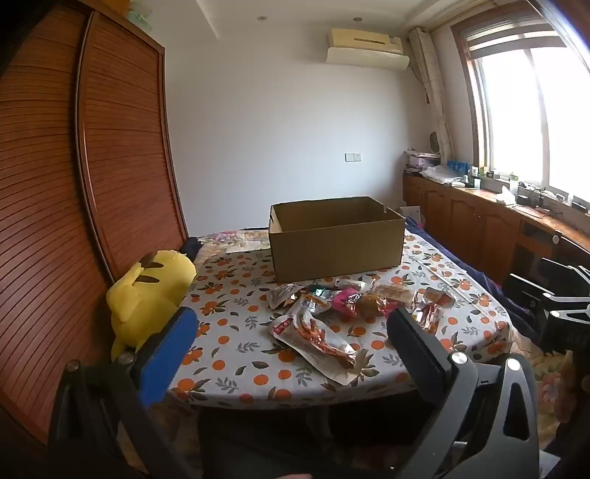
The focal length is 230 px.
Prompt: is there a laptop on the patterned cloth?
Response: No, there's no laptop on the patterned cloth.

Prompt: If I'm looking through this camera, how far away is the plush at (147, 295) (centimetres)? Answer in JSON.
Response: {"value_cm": 58.1}

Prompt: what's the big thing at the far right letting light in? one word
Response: Window

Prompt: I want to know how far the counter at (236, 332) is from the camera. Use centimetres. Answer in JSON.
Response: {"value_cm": 37.2}

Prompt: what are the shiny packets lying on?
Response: The packets are on a white cloth with an orange fruit and leaf print.

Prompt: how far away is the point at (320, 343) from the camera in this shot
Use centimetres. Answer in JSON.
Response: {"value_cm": 31.7}

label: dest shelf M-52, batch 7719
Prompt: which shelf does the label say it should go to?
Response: It should go to shelf M-52.

